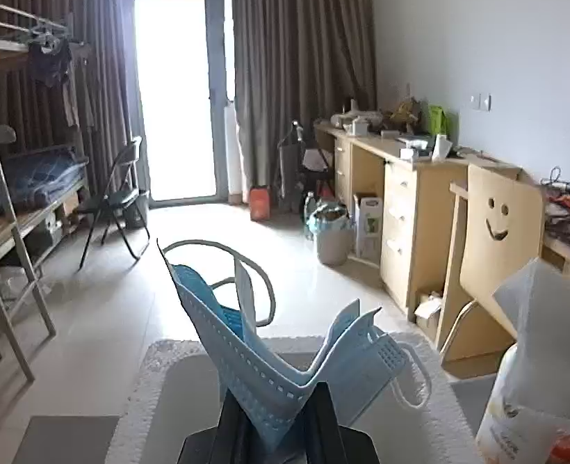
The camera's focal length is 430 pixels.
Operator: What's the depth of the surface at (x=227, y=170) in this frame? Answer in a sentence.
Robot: It's about 3.7m away.
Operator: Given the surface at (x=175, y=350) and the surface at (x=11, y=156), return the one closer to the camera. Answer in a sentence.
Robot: The surface at (x=175, y=350) is closer.
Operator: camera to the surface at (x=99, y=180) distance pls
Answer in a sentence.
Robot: It's roughly 3.3m from the lens.
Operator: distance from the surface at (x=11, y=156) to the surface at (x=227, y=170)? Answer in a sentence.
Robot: It's about 1.9m.
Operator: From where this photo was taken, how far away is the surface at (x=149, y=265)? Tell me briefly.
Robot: 2.6m or so.
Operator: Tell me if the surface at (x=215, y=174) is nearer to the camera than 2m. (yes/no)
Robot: no
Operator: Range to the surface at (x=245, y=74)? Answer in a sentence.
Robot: It's about 3.4m away.
